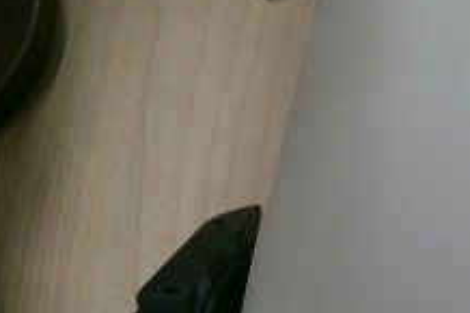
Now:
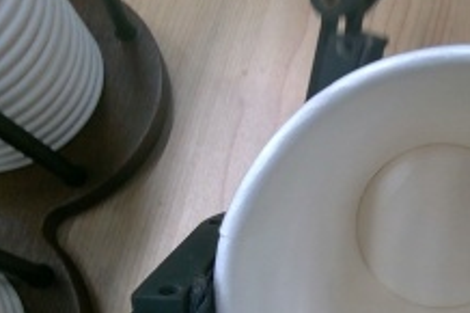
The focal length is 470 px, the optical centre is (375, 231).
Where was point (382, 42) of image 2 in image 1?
moved
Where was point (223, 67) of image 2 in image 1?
out of view
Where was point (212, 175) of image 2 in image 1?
[126, 105]
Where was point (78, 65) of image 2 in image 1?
out of view
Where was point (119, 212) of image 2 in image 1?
[3, 159]
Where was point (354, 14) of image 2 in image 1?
moved
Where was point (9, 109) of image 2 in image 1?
out of view
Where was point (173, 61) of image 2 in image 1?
out of view
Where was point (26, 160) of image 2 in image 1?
out of view
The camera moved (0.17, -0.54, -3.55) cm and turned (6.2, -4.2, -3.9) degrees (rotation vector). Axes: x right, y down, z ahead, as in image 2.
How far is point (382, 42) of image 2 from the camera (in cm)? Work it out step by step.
In image 1: it moved, so can't triangulate
Depth ≈ 10.9 cm
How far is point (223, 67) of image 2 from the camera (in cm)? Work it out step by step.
In image 1: out of view, so can't triangulate
Depth ≈ 20.3 cm
